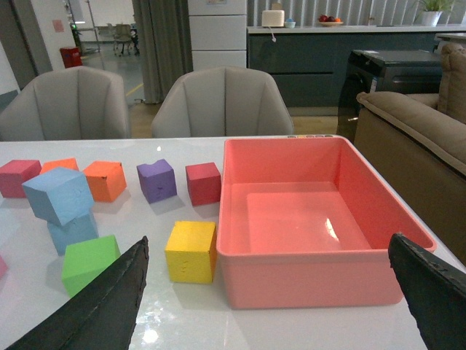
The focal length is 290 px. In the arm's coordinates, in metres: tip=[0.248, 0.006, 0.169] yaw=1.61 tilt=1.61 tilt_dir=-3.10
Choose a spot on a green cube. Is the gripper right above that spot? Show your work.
Green cube: pixel (89, 257)
Where the gripper would land: below the picture
Gap right in the picture ≈ -0.198 m
Gap up in the picture ≈ 0.201 m
Picture right, in the arm's axes = (cos(yaw), sin(yaw)) = (cos(1.61), sin(1.61)) = (-0.039, 0.999)
Picture up, in the arm's axes = (-sin(yaw), cos(yaw)) = (-0.999, -0.039)
Move = gap right * picture right + gap up * picture up = -0.198 * (-0.039, 0.999) + 0.201 * (-0.999, -0.039) = (-0.193, -0.206) m
Goal = tip + move = (0.248, 0.006) + (-0.193, -0.206) = (0.055, -0.200) m
Length of the move = sqrt((-0.193)^2 + (-0.206)^2) = 0.282 m
Lined up (within 0.02 m)? 0.282 >= 0.02, so no
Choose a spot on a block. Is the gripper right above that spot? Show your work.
Block: pixel (190, 248)
Where the gripper would land: below the picture
Gap right in the picture ≈ -0.071 m
Gap up in the picture ≈ 0.217 m
Picture right, in the arm's axes = (cos(yaw), sin(yaw)) = (cos(1.61), sin(1.61)) = (-0.039, 0.999)
Picture up, in the arm's axes = (-sin(yaw), cos(yaw)) = (-0.999, -0.039)
Move = gap right * picture right + gap up * picture up = -0.071 * (-0.039, 0.999) + 0.217 * (-0.999, -0.039) = (-0.214, -0.079) m
Goal = tip + move = (0.248, 0.006) + (-0.214, -0.079) = (0.034, -0.073) m
Length of the move = sqrt((-0.214)^2 + (-0.079)^2) = 0.228 m
Lined up (within 0.02 m)? 0.228 >= 0.02, so no
